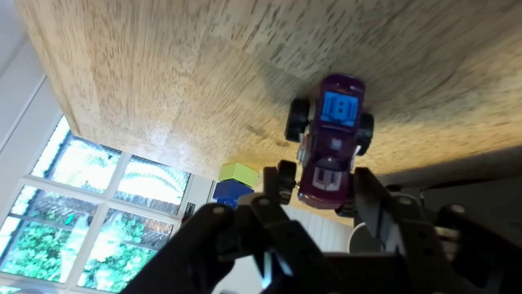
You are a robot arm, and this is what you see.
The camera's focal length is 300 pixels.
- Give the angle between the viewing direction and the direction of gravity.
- 68 degrees
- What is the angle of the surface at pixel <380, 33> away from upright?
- 90 degrees
